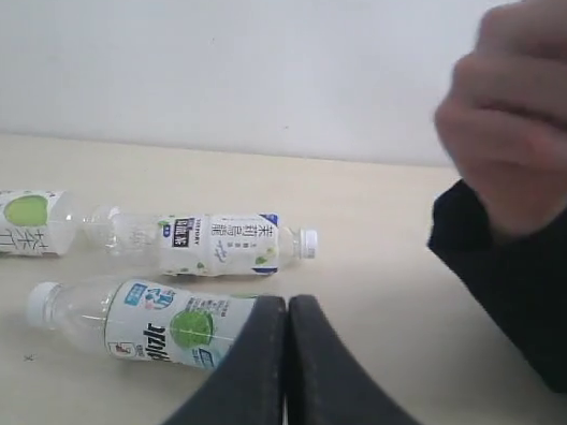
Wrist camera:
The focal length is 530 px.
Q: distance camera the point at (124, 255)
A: Estimated at 58.6 centimeters.
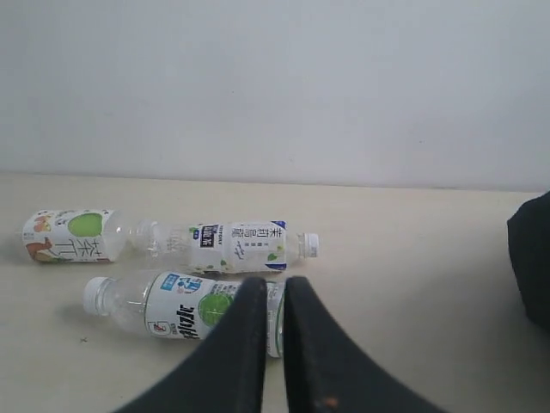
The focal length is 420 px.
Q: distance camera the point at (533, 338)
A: Estimated at 42.9 centimeters.
